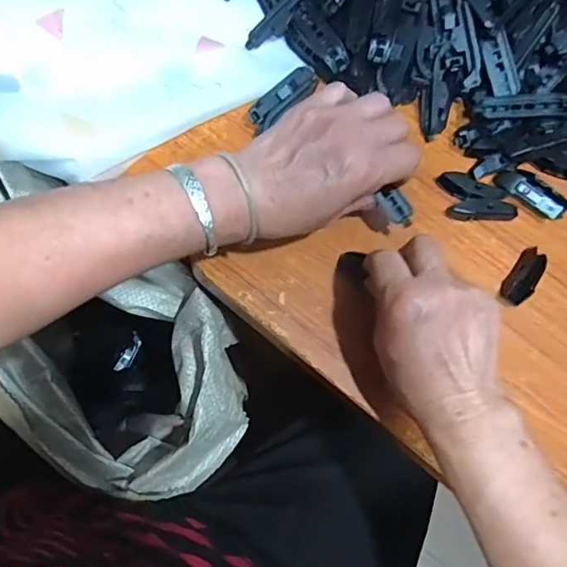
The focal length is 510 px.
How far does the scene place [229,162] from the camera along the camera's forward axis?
32.5 centimetres

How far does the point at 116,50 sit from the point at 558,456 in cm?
47.2

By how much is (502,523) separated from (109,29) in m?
0.460

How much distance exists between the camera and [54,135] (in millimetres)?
400

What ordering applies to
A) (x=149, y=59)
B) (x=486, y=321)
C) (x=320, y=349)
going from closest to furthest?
(x=486, y=321), (x=320, y=349), (x=149, y=59)

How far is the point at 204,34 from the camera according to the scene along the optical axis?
448 millimetres

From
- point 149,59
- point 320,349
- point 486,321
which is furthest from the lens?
point 149,59

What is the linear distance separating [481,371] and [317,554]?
0.233 metres

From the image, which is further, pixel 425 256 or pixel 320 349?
pixel 320 349

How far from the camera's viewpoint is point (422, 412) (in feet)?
1.055

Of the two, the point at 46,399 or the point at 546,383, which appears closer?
the point at 546,383

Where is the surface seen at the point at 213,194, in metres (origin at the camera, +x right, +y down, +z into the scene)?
(-0.044, -0.055, 0.313)

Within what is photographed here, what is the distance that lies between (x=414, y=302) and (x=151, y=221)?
163 mm

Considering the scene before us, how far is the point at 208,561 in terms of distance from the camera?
0.385 m

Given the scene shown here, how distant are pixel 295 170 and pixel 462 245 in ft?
0.573

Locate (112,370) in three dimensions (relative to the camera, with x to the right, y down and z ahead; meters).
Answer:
(-0.261, 0.132, 0.745)

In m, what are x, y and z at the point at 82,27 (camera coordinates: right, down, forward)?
(-0.170, -0.216, 0.419)

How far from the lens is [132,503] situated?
423mm

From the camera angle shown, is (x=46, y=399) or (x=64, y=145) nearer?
(x=64, y=145)

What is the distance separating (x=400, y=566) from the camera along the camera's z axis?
0.460 metres

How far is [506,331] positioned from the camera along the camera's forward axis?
416mm

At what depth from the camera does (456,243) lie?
42.9 centimetres
